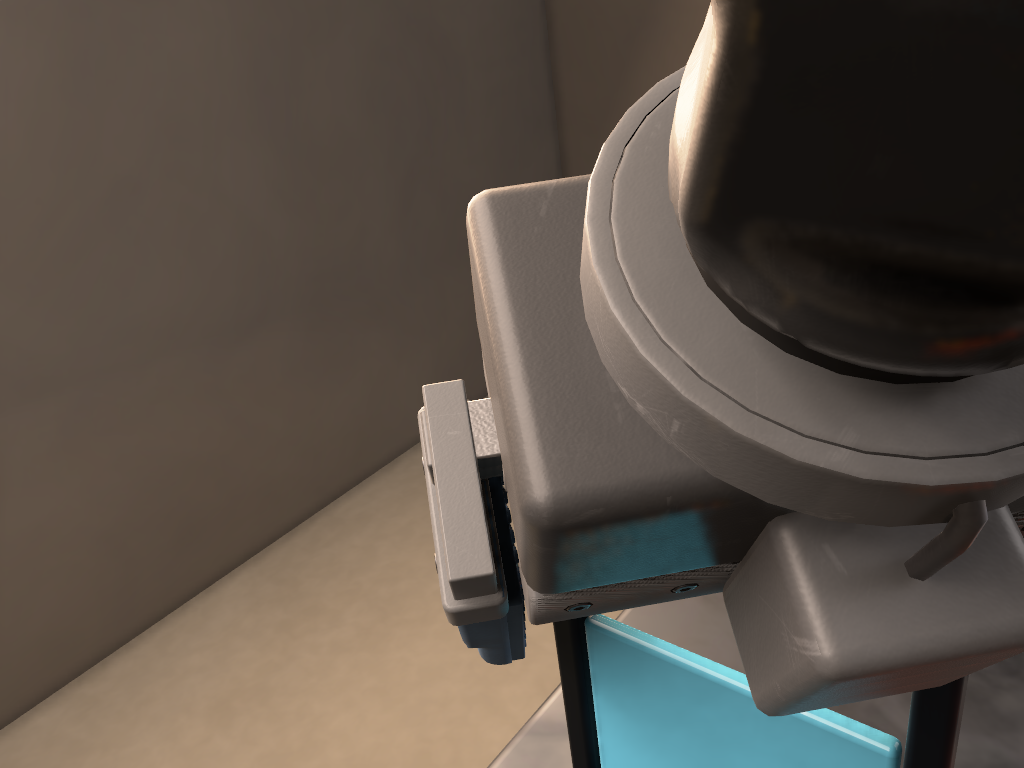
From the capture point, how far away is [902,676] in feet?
0.354

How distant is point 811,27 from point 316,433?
2.247 m

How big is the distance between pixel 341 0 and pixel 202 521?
4.269ft

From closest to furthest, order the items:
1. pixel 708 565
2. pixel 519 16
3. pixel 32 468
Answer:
pixel 708 565 < pixel 32 468 < pixel 519 16

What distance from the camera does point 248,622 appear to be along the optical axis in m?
1.924

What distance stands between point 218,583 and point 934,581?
2.161 meters

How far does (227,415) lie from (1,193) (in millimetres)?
682

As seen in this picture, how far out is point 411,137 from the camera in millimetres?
2300

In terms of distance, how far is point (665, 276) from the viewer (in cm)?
9.9

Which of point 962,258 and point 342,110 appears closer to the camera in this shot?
point 962,258

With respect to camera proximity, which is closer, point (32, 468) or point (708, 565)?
point (708, 565)

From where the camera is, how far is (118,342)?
1764mm

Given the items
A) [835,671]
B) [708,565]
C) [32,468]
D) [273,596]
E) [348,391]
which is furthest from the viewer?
[348,391]

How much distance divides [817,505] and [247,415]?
2074mm

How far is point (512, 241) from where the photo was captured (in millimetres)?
118

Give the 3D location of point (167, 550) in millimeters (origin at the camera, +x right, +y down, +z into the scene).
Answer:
(-800, 386, 1950)

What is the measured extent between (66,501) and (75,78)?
84.3cm

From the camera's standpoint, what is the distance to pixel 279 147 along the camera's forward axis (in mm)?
1980

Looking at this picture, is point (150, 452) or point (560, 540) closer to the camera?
point (560, 540)

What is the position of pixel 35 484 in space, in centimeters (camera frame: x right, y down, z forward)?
(-95.6, 20.2, 168.6)

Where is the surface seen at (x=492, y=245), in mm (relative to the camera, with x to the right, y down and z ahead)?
(-3, -19, 118)

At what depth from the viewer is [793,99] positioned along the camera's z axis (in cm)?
6.7

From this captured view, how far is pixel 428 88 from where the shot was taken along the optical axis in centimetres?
231.5
